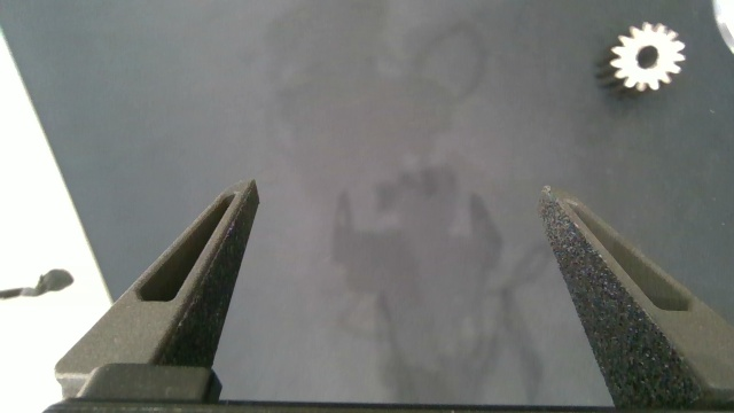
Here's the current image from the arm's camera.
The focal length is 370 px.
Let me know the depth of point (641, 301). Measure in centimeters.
The depth is 7.8cm.
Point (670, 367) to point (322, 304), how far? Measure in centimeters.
That's roughly 26.7cm.
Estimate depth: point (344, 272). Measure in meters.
Close to 0.308m.
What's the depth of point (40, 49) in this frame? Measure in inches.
12.4in or so.
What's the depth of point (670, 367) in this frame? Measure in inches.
Around 2.7in.
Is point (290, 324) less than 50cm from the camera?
yes
